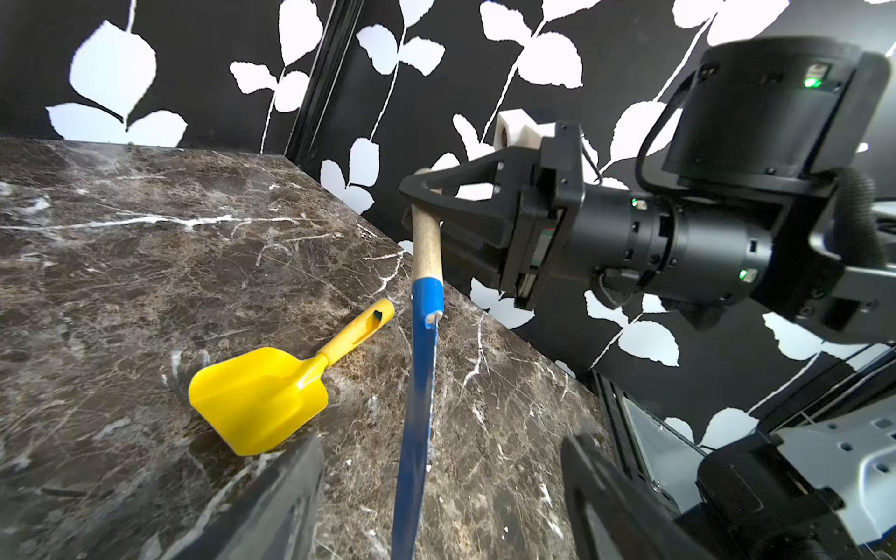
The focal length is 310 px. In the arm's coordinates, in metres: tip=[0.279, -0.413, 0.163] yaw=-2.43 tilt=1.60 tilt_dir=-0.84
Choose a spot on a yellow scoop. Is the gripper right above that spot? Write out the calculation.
Yellow scoop: at (256, 396)
Where the gripper would land: below the image
Offset right in the image ≈ -0.074 m
Offset up in the image ≈ 0.099 m
Image right, in the arm's axes = (cos(yaw), sin(yaw)) = (cos(-2.43), sin(-2.43)) = (-0.757, -0.653)
Image up, in the arm's axes = (-sin(yaw), cos(yaw)) = (0.653, -0.757)
Move = offset right × image right + offset up × image up = -0.074 × (-0.757, -0.653) + 0.099 × (0.653, -0.757) = (0.121, -0.027) m
Target = tip + move = (0.279, -0.413) + (0.121, -0.027) = (0.400, -0.440) m
Length of the move = √(0.121² + (-0.027)²) = 0.124 m
Lined up (within 0.02 m)? 0.124 ≥ 0.02, so no
